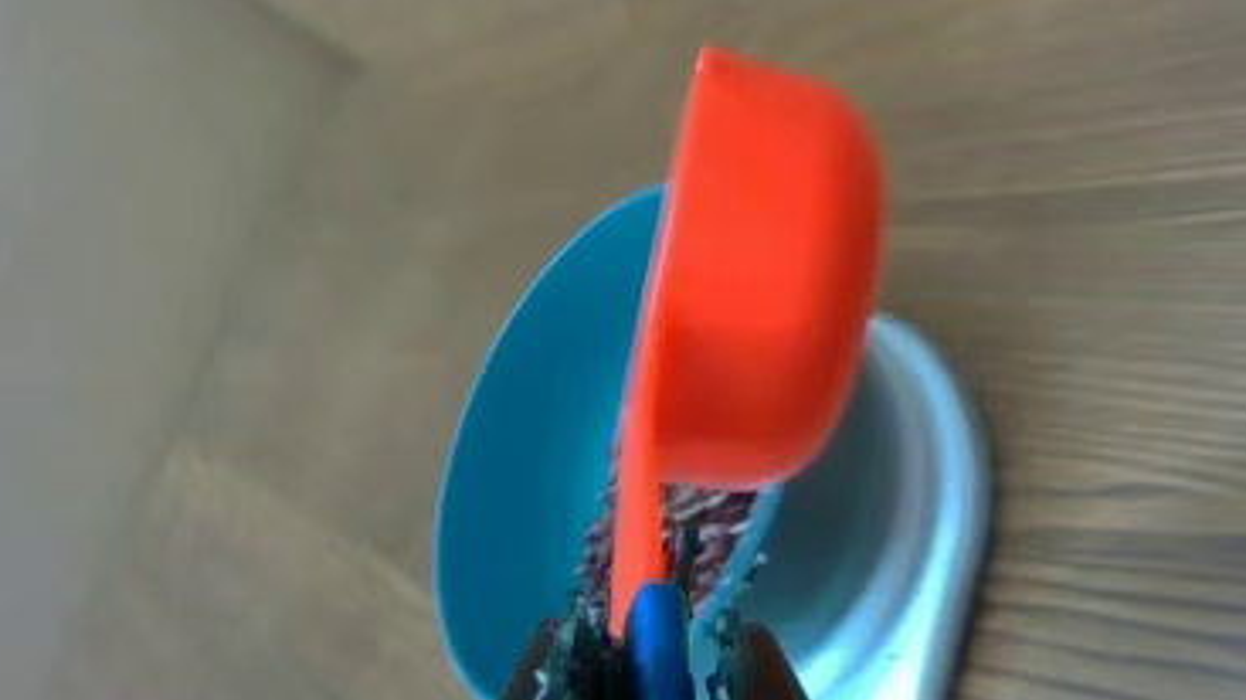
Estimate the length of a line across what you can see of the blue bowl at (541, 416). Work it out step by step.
Actual size ≈ 15.6 cm
Edges: (472, 691), (588, 226)
Apparent size = √((588 − 472)² + (691 − 226)²) = 479 px
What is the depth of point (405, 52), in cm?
98.0
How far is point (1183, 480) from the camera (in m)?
0.307
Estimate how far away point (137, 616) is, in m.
0.859
